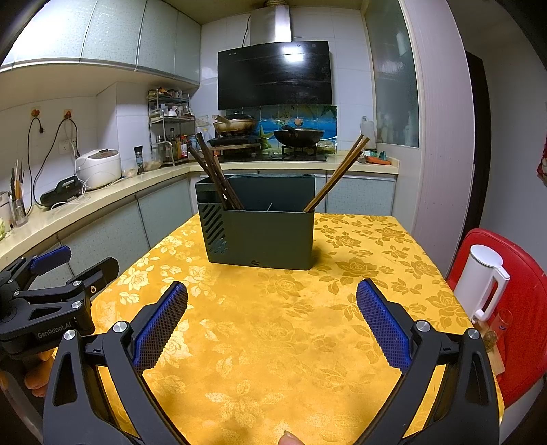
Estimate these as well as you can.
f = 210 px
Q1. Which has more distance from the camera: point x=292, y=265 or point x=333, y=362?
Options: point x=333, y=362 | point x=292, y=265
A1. point x=292, y=265

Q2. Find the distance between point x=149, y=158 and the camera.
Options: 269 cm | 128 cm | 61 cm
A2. 128 cm

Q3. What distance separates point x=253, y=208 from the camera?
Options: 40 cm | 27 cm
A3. 40 cm

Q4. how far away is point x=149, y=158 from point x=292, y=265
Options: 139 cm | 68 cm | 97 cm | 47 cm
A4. 139 cm

